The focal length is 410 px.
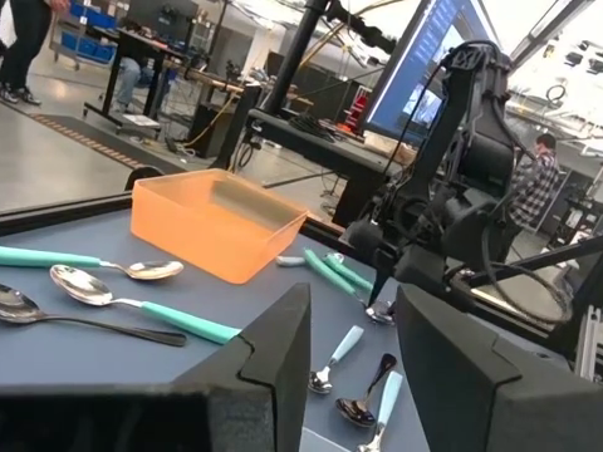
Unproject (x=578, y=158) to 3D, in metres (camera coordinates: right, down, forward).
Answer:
(2.630, -0.639, 3.730)

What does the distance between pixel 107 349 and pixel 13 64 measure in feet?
14.878

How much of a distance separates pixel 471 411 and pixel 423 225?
0.467 m

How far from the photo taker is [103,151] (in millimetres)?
3555

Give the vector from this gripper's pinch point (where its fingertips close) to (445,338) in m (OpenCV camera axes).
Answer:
(0.012, 0.001, -0.035)

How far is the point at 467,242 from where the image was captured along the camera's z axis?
461mm

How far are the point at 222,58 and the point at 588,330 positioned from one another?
4.420m

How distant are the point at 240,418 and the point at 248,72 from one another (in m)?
4.687

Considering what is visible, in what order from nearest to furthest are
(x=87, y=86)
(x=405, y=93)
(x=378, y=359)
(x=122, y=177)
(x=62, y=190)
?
(x=378, y=359) < (x=405, y=93) < (x=62, y=190) < (x=122, y=177) < (x=87, y=86)

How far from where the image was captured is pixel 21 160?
277.6 cm

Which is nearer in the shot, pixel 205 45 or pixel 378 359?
pixel 378 359

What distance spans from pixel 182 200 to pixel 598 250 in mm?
708

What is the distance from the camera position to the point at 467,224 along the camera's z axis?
0.449 m

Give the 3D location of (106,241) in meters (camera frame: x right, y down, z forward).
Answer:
(-0.230, 0.019, 0.489)

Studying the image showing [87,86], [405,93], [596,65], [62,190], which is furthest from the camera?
[87,86]

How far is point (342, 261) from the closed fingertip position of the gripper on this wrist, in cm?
61.8

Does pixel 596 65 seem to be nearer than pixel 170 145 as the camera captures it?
Yes

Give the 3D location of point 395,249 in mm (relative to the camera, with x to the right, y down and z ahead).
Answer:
(125, 31, 538)

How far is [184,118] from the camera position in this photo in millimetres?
4706

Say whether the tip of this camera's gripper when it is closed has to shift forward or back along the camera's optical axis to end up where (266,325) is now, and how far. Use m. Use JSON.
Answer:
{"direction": "back", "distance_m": 0.030}

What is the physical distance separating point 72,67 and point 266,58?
2.525 metres

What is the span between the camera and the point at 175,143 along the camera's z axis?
4.449m

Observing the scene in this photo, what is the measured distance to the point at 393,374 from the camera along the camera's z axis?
0.437 metres

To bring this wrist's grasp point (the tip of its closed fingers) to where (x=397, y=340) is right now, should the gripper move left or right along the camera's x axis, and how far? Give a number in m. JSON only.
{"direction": "right", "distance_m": 0.110}

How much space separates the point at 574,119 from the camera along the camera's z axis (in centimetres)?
370.3

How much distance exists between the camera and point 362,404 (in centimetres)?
36.7

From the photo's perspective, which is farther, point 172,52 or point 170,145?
point 170,145
